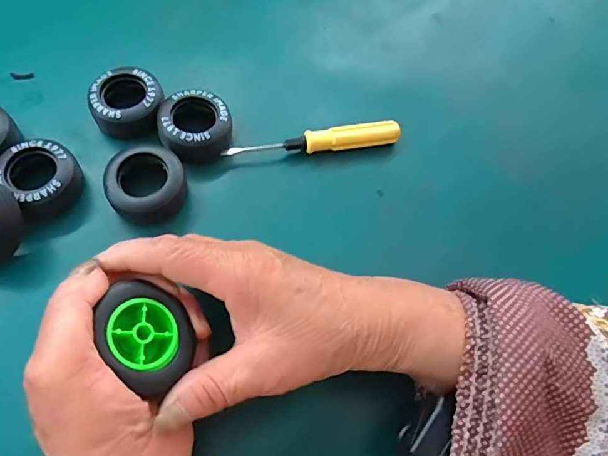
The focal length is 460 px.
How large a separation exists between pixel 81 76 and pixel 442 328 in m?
0.313

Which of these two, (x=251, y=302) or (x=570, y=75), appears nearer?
(x=251, y=302)

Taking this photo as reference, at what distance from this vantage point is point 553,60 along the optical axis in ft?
1.313

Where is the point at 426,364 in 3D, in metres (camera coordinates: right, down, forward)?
(0.056, 0.063, 0.219)

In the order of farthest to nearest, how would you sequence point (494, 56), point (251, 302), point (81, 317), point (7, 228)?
1. point (494, 56)
2. point (7, 228)
3. point (251, 302)
4. point (81, 317)

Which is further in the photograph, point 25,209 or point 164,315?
point 25,209

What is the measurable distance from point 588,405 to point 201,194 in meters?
0.246

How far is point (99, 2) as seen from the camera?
409 millimetres

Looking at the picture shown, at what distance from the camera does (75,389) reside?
6.71 inches

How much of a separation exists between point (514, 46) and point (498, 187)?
11.6cm

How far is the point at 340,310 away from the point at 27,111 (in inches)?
10.70

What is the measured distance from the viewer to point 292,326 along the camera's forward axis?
204 mm

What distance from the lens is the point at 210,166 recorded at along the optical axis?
0.315 metres

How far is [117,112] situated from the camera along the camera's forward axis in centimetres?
30.1

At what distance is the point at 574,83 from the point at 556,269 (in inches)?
6.29

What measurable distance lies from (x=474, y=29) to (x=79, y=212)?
0.347 metres

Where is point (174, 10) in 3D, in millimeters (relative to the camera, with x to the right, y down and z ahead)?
(-118, -198, 417)

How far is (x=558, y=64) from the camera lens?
401 mm

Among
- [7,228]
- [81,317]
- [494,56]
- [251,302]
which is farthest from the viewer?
[494,56]

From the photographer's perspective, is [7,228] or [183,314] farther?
[7,228]

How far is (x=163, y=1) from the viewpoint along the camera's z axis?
16.45 inches

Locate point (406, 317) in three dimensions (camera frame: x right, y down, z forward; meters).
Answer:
(0.048, 0.042, 0.221)

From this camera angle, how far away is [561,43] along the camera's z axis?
0.406 metres
